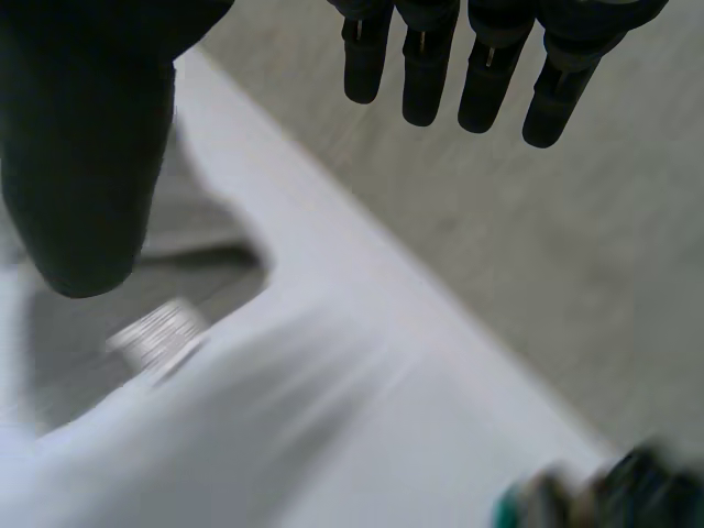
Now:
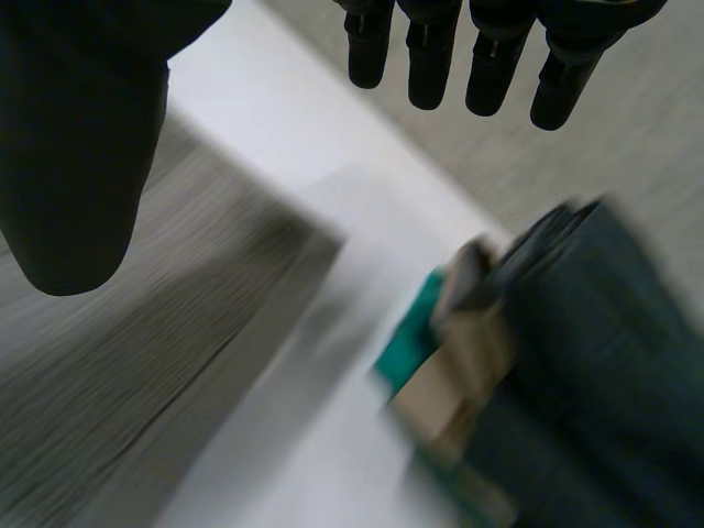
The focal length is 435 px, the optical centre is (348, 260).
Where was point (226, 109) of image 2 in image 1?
[321, 298]
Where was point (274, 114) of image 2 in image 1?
[362, 291]
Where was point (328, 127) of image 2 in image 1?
[409, 290]
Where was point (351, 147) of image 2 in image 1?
[431, 310]
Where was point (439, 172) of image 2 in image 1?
[519, 328]
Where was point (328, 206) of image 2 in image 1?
[416, 395]
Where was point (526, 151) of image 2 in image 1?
[613, 315]
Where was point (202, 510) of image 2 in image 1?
out of view
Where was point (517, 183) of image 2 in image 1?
[604, 345]
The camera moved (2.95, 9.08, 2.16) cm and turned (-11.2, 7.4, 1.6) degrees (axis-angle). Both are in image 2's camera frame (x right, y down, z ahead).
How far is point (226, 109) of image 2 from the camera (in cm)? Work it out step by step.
In image 1: (321, 298)
Lens distortion: small
With the camera's turn undone = (321, 298) rotated by (11.2, -7.4, -1.6) degrees = (263, 214)
Disparity in y = 214 − 109 = 105 px
Pixels from centre = 214 − 260 = -46 px
Depth = (focal length × move down − pixels from centre × move ahead) / disparity = (435 × 9.08 − (-46) × 2.16) / 105 = (3949.8 − (-99.36)) / 105 = 4049.16 / 105 = 38.6 cm
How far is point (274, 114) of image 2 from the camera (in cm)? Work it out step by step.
In image 1: (362, 291)
Lens distortion: small
With the camera's turn undone = (362, 291) rotated by (11.2, -7.4, -1.6) degrees = (305, 206)
Disparity in y = 206 − 114 = 92 px
Pixels from centre = 206 − 260 = -54 px
Depth = (focal length × move down − pixels from centre × move ahead) / disparity = (435 × 9.08 − (-54) × 2.16) / 92 = (3949.8 − (-116.64)) / 92 = 4066.44 / 92 = 44.2 cm
